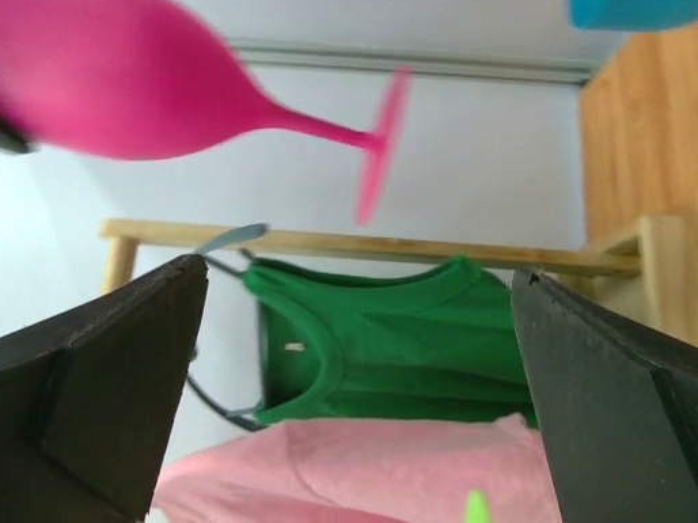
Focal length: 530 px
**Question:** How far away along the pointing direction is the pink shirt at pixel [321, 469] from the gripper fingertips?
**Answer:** 0.4 inches

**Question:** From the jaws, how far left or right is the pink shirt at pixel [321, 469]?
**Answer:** left by 1.0 inches

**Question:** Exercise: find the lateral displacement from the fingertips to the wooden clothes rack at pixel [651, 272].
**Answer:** right by 10.0 inches

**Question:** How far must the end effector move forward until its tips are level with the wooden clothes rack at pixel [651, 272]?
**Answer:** 6.8 inches

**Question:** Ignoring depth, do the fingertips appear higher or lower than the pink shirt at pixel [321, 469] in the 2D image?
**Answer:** higher

